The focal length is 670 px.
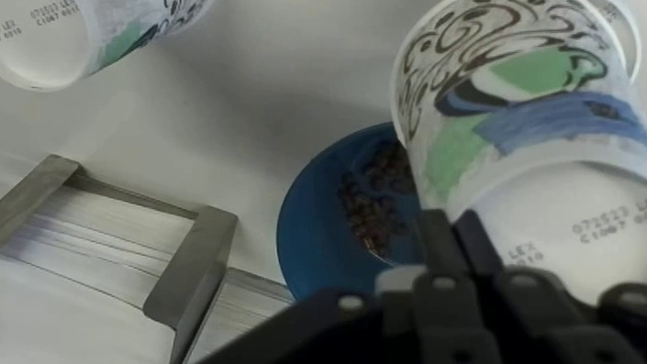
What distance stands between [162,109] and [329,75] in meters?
0.116

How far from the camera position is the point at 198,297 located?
1.412 ft

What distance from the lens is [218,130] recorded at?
0.442 meters

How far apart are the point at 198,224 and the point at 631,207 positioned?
33.4 cm

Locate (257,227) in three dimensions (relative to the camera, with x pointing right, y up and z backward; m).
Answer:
(-0.047, -0.033, -0.480)

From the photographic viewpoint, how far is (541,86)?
0.185m

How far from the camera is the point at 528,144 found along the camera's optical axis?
17.1 cm

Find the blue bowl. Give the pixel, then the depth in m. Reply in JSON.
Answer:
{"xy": [312, 230], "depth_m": 0.421}

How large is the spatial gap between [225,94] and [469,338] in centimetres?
34.4

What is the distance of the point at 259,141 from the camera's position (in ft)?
1.446

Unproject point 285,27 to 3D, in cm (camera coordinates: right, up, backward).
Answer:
(-2.2, 9.0, -39.3)

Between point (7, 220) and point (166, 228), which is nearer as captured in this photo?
point (7, 220)

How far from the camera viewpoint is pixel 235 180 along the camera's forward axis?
1.513ft

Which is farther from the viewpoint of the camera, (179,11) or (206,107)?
(206,107)

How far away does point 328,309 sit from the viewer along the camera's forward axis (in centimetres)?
11.8

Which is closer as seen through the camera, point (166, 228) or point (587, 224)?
point (587, 224)

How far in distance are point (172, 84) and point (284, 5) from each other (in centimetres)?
9.4

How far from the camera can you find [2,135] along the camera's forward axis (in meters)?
0.477
